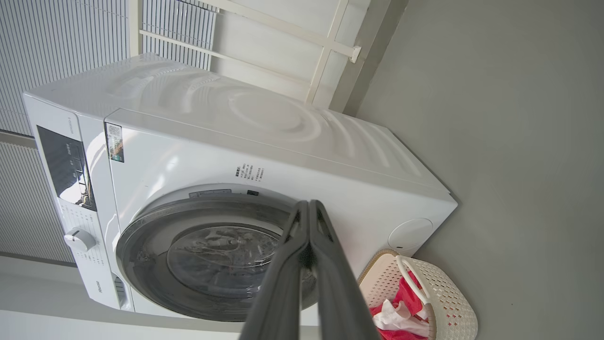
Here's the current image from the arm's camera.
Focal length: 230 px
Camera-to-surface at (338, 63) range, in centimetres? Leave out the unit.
115.4

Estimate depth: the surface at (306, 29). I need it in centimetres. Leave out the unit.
106.1

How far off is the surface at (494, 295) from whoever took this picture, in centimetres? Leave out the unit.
40.6

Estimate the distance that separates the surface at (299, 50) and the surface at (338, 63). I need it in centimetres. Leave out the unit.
20.5

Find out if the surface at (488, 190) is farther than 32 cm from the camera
yes

